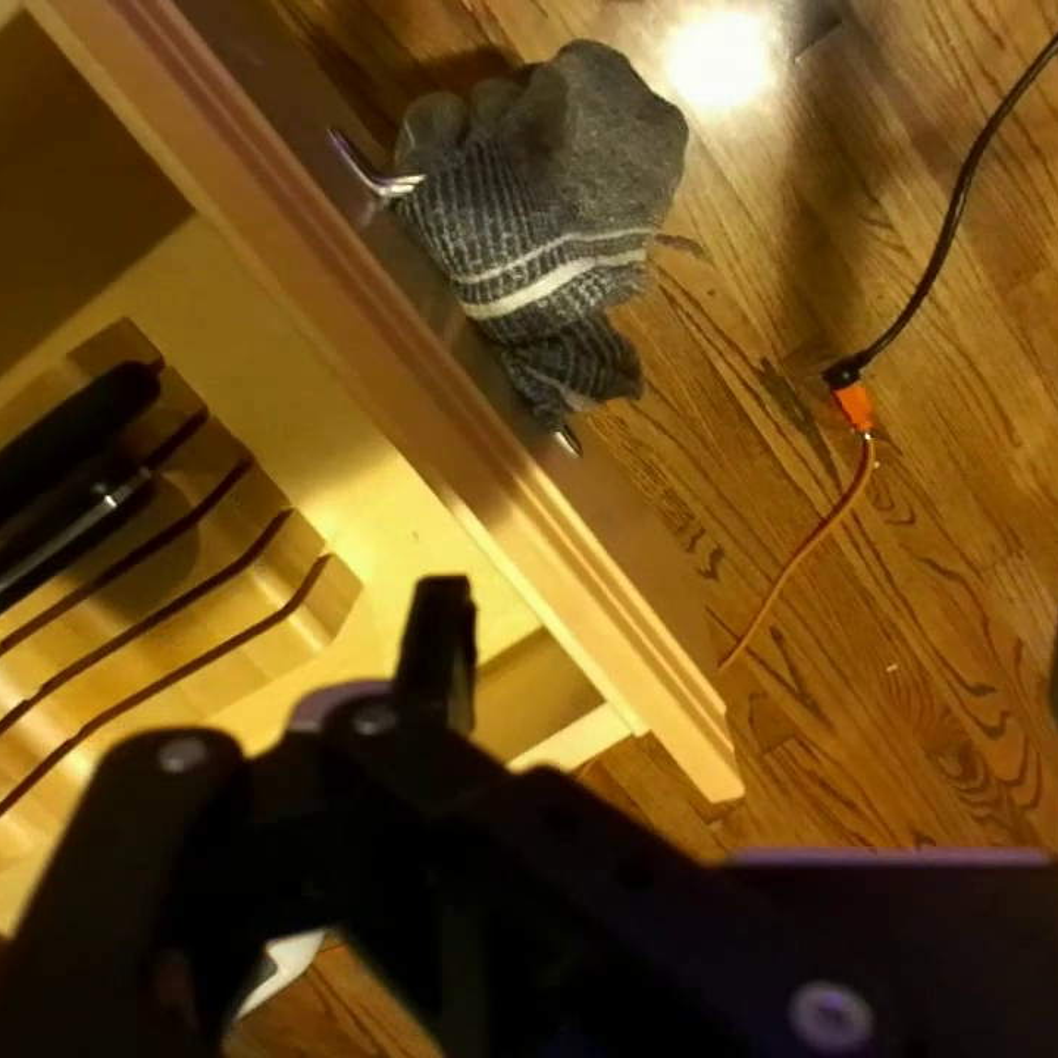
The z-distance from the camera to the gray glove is 342 mm.
